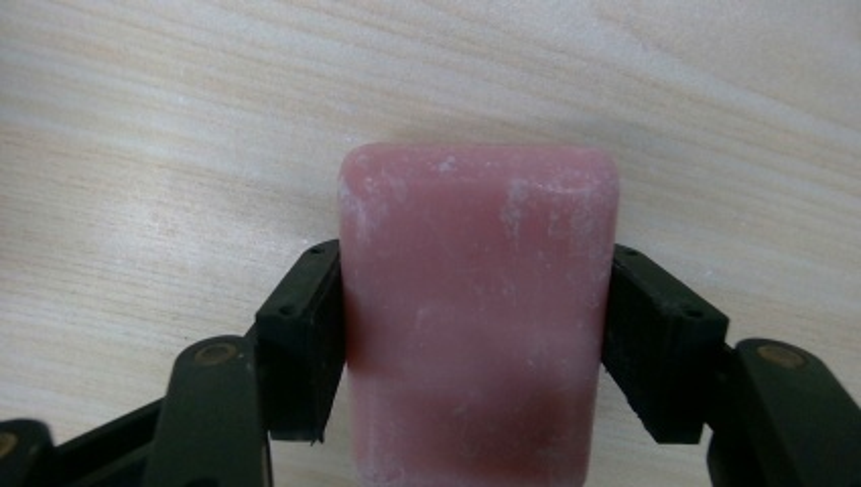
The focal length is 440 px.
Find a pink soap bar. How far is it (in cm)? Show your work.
Pixel: (480, 224)
Edges: (348, 315), (602, 315)
Size in the image = 602 − 348 = 254 px
Real size ≈ 4.7 cm
Depth = focal length × real size / size in the image = 440 × 4.7 / 254 = 8.1 cm
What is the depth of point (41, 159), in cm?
10.8
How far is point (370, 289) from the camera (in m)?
0.081
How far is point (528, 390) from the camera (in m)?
0.083
